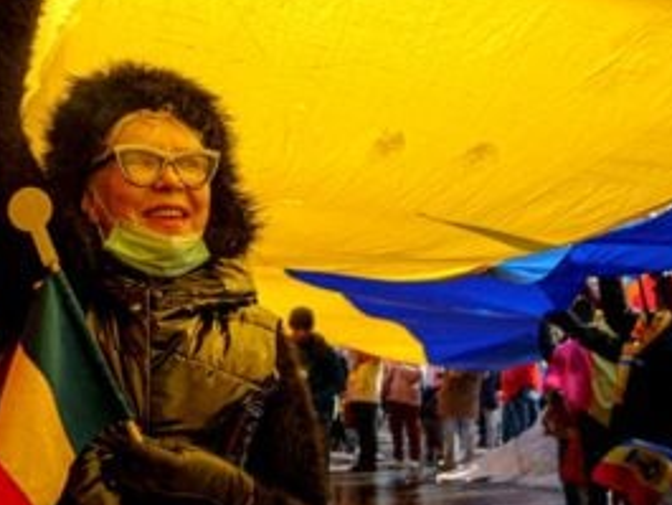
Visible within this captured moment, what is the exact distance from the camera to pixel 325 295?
775 centimetres

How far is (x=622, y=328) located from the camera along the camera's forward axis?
24.5 feet

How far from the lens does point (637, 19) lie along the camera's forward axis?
115 inches

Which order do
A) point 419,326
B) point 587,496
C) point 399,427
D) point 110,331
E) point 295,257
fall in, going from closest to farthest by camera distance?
point 110,331, point 295,257, point 419,326, point 587,496, point 399,427

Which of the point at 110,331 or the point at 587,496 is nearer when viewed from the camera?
the point at 110,331

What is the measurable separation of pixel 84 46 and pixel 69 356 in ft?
4.77

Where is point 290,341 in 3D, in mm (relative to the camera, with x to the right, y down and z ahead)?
(-82, 153, 2160)

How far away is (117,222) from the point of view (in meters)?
2.06

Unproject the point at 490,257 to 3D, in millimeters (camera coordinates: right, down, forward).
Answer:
(554, 19, 4801)

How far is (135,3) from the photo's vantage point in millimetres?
2890

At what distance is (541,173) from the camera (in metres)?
3.76

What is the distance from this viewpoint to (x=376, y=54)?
10.1 feet

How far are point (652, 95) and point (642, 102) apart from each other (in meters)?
0.05

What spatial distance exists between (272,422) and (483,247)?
2581mm

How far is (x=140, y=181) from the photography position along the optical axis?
205cm

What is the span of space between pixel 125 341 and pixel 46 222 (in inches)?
9.4

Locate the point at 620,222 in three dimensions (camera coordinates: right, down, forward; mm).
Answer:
(900, -100, 4302)

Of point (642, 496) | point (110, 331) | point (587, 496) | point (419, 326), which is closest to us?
point (110, 331)

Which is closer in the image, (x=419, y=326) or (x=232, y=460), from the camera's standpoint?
(x=232, y=460)

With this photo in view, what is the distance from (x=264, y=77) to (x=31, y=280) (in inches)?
55.3

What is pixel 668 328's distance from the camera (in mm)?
7291

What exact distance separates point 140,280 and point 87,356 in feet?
0.81
